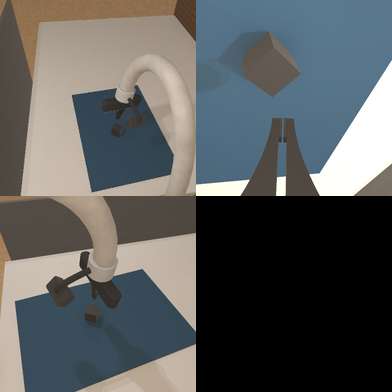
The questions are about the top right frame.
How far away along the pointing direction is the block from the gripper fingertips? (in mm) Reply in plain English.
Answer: Close to 47 mm.
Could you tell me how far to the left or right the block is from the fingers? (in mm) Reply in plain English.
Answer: 12 mm to the left to line up with the block.
